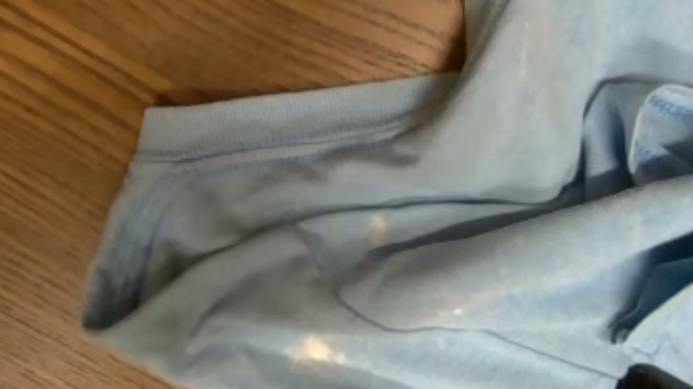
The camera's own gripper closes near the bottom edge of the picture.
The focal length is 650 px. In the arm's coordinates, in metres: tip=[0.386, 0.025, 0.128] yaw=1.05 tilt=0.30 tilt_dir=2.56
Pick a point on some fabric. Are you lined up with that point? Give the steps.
Fabric: at (405, 255)
Where the gripper would land: (296, 197)
Offset right in the picture ≈ 0.037 m
Offset up in the picture ≈ -0.018 m
Picture right, in the arm's axes = (cos(yaw), sin(yaw)) = (cos(1.05), sin(1.05)) = (0.498, 0.867)
Picture up, in the arm's axes = (-sin(yaw), cos(yaw)) = (-0.867, 0.498)
Move = offset right × picture right + offset up × picture up = 0.037 × (0.498, 0.867) + (-0.018) × (-0.867, 0.498) = (0.034, 0.023) m
Goal = tip + move = (0.386, 0.025) + (0.034, 0.023) = (0.420, 0.048) m
Length of the move = √(0.034² + 0.023²) = 0.041 m
Lined up (within 0.02 m)? 0.041 ≥ 0.02, so no
